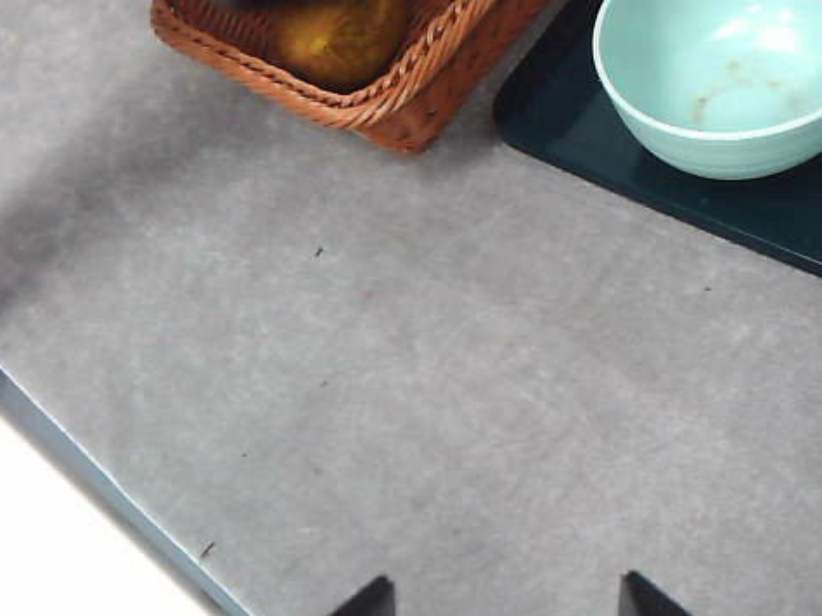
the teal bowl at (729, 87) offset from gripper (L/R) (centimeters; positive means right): +10.4
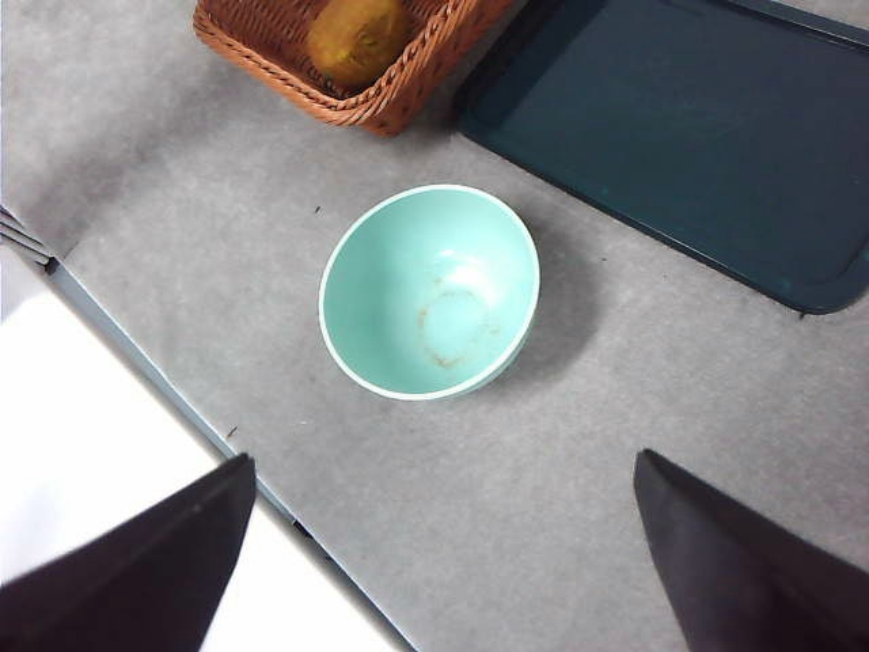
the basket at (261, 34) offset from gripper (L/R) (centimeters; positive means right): -13.8
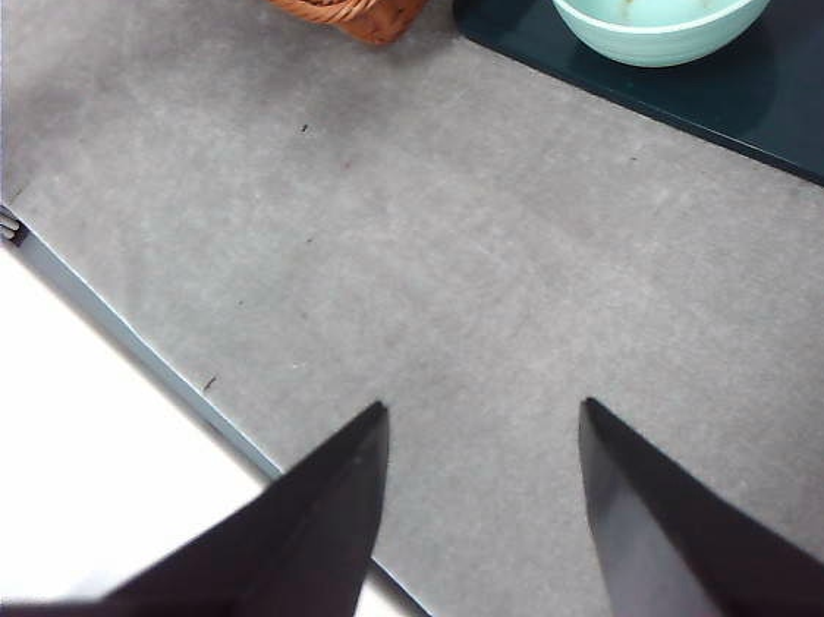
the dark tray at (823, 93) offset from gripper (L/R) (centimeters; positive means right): +16.3
